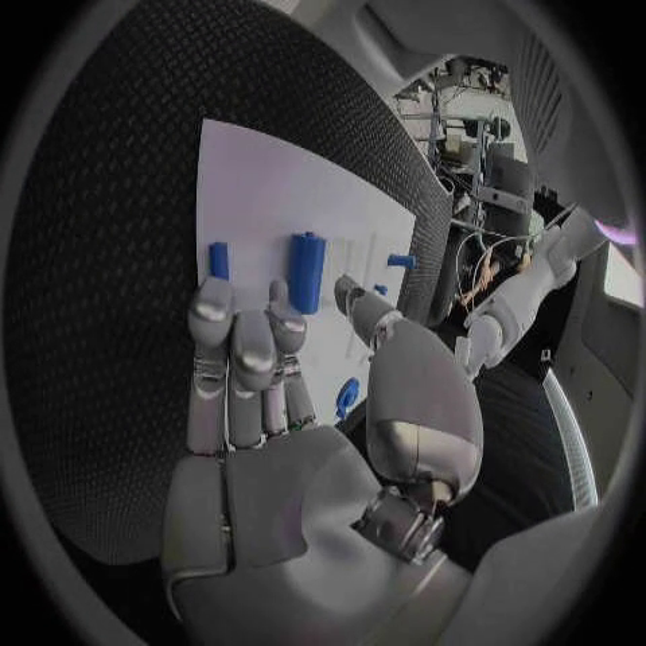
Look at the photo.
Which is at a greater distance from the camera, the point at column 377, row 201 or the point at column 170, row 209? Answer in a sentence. As for the point at column 377, row 201 and the point at column 170, row 209, the farther away is the point at column 377, row 201.
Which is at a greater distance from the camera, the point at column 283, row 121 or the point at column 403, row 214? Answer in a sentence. As for the point at column 283, row 121 and the point at column 403, row 214, the farther away is the point at column 403, row 214.
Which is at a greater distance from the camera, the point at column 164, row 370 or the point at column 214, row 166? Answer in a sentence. As for the point at column 164, row 370 and the point at column 214, row 166, the farther away is the point at column 164, row 370.
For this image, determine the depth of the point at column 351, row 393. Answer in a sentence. From where the picture was taken, the point at column 351, row 393 is about 36.0cm away.
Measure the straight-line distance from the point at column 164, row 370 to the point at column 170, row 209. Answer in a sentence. The distance separating the point at column 164, row 370 and the point at column 170, row 209 is roughly 11.1cm.
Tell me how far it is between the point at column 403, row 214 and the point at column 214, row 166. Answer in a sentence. A straight line from the point at column 403, row 214 to the point at column 214, row 166 would be 31.2cm long.
